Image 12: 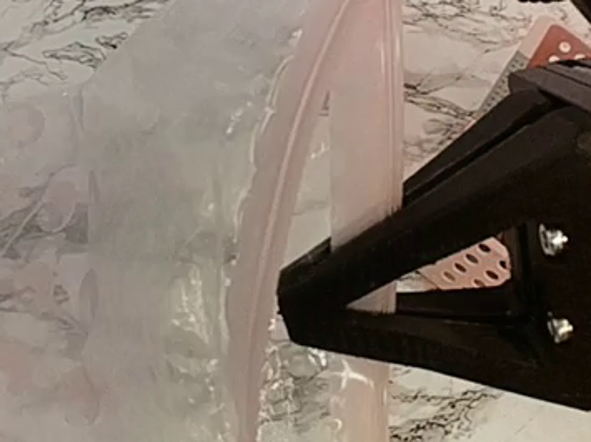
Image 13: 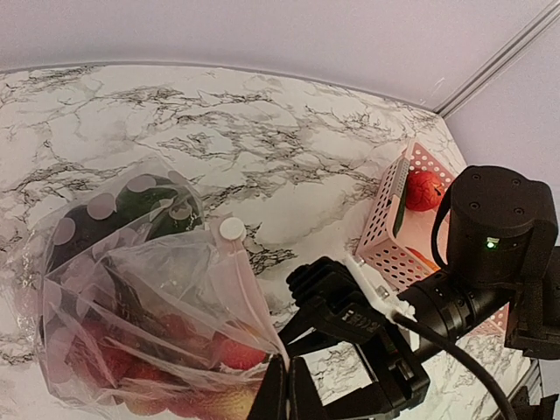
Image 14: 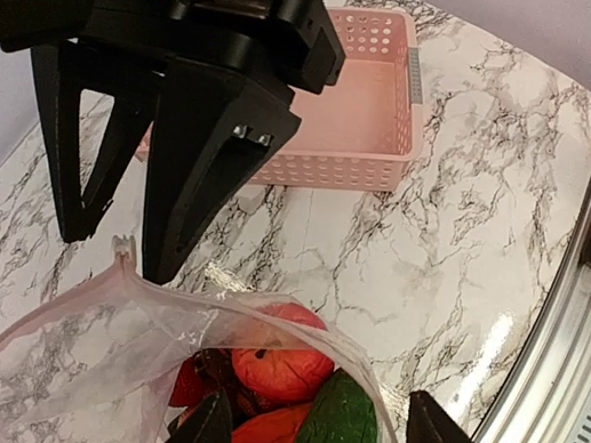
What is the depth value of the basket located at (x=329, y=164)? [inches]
That's 13.8 inches.
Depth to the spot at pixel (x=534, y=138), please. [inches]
Roughly 16.0 inches.
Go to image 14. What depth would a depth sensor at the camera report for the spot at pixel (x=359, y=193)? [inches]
Close to 15.8 inches.
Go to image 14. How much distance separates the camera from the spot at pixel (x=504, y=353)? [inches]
It's roughly 12.7 inches from the lens.
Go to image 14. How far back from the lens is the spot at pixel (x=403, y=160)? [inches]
The camera is 12.6 inches from the spot at pixel (x=403, y=160).
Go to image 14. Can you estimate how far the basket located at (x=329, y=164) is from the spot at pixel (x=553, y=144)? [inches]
About 11.7 inches.
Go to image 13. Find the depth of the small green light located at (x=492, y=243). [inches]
I'd estimate 5.3 inches.
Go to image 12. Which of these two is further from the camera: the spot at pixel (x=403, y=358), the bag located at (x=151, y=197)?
the bag located at (x=151, y=197)
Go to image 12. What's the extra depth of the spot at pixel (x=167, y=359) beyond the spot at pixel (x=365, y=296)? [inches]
It's 6.6 inches farther away.
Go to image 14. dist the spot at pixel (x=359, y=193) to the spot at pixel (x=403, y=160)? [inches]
Close to 3.5 inches.
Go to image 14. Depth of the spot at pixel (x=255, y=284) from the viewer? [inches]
The spot at pixel (x=255, y=284) sits about 14.9 inches away.
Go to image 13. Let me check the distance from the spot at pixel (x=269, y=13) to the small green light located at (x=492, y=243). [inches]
roughly 17.4 inches
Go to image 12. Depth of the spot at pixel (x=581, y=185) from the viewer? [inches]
That's 3.8 inches.
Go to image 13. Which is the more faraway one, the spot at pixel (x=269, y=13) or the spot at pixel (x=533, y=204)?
I think the spot at pixel (x=269, y=13).
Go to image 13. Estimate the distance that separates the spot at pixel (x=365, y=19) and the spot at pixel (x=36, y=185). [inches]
Approximately 21.9 inches.
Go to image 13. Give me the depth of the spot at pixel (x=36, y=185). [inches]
Roughly 9.9 inches.
